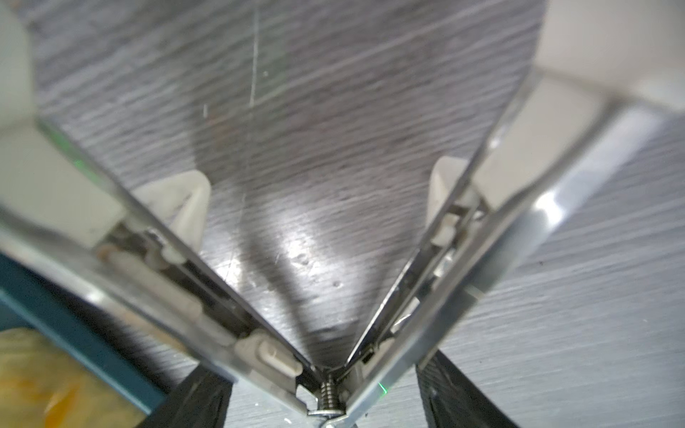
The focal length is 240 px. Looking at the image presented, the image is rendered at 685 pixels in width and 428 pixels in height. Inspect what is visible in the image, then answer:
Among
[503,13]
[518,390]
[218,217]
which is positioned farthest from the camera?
[518,390]

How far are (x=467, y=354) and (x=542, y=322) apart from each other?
0.03 meters

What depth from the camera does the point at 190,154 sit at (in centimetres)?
7.0

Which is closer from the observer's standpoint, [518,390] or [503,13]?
[503,13]

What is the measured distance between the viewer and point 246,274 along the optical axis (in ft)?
0.30

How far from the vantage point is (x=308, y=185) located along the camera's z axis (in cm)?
7.5

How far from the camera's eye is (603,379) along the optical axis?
0.13 metres

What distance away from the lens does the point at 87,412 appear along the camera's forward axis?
0.09m

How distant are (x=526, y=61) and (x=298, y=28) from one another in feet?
0.19

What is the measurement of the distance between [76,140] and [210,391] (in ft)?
0.26

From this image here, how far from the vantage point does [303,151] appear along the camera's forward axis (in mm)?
70

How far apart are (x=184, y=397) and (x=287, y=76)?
8.9 centimetres

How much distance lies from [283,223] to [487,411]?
0.07m

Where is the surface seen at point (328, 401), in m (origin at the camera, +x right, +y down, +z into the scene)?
(0.000, 0.072, 0.100)

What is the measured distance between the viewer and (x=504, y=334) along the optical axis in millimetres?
109

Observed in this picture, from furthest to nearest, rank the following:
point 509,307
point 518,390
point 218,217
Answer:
point 518,390
point 509,307
point 218,217

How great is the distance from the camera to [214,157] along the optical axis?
71 millimetres

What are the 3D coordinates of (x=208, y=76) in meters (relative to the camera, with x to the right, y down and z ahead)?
(-0.030, -0.033, 0.061)

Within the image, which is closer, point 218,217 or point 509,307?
point 218,217

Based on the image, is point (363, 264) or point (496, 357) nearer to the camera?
point (363, 264)

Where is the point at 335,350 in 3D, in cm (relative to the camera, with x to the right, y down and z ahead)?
(0.4, 5.9, 11.4)

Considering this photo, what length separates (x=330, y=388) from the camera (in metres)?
0.10
